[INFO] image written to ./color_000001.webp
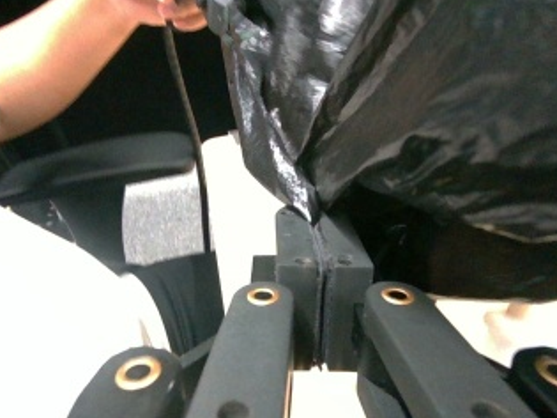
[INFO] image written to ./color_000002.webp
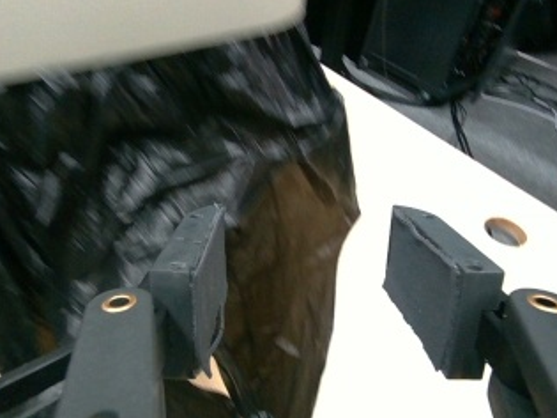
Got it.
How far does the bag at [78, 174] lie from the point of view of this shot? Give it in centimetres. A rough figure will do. 12
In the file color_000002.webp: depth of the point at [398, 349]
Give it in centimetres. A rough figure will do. 34
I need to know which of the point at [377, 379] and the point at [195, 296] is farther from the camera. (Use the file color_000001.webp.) point at [195, 296]
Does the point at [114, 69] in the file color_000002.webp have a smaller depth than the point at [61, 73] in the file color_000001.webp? yes
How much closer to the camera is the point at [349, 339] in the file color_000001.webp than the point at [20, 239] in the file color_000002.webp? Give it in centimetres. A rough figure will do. 3
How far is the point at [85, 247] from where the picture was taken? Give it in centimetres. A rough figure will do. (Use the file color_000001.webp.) 58
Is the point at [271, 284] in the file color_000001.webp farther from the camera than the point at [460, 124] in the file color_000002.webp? no
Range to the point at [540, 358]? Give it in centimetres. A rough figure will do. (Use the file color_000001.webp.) 6
